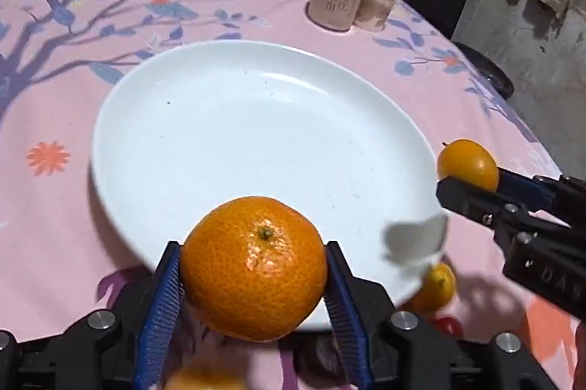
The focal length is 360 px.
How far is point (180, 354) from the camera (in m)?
0.172
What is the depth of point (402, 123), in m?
0.300
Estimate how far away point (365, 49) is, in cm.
44.8
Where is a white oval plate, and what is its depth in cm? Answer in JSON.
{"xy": [202, 126], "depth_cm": 28.1}
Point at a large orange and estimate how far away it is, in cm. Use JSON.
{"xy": [251, 259], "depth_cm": 9.8}
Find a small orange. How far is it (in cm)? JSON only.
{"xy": [464, 160], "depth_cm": 17.6}
